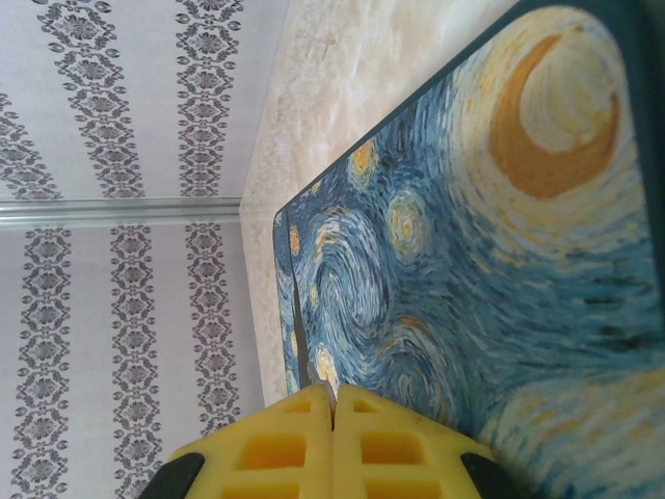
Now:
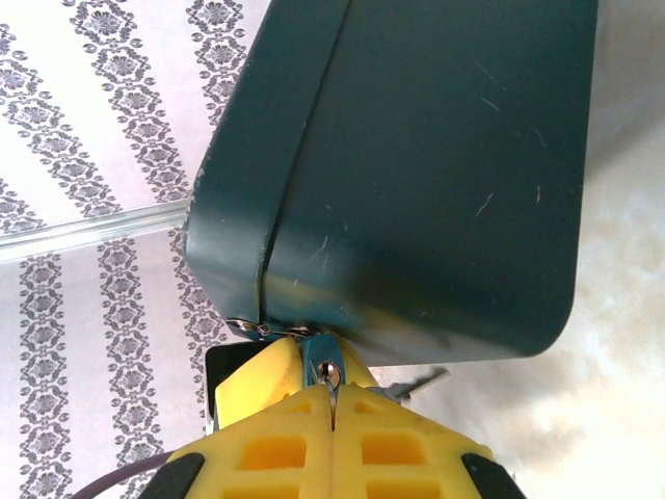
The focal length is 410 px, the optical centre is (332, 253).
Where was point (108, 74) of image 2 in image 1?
[73, 75]
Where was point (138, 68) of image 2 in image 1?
[110, 75]
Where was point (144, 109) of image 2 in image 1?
[108, 114]
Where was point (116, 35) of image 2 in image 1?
[91, 42]
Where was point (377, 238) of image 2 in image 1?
out of view
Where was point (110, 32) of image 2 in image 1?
[84, 38]
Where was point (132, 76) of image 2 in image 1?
[101, 82]
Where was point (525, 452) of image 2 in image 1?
out of view
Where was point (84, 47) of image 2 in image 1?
[50, 45]
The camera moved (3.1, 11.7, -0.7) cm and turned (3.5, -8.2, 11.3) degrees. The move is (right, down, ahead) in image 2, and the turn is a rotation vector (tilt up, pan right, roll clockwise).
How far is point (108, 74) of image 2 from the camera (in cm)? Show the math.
Same point in image 1: (73, 75)
Lens distortion: small
Corrected for the turn = (73, 75) rotated by (-3.5, 8.2, -11.3) degrees = (129, 159)
Shift in y = 159 - 74 = 85 px
Pixels from centre = 159 - 253 = -94 px
Depth = (focal length * move down - pixels from centre * move ahead) / shift = (410 * 11.7 - (-94) * (-0.7)) / 85 = (4797 - 65.8) / 85 = 4731.2 / 85 = 55.7 cm
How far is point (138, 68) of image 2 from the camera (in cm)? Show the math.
Same point in image 1: (110, 75)
Lens distortion: small
Corrected for the turn = (110, 75) rotated by (-3.5, 8.2, -11.3) degrees = (159, 152)
Shift in y = 152 - 68 = 84 px
Pixels from centre = 152 - 253 = -101 px
Depth = (focal length * move down - pixels from centre * move ahead) / shift = (410 * 11.7 - (-101) * (-0.7)) / 84 = (4797 - 70.7) / 84 = 4726.3 / 84 = 56.3 cm
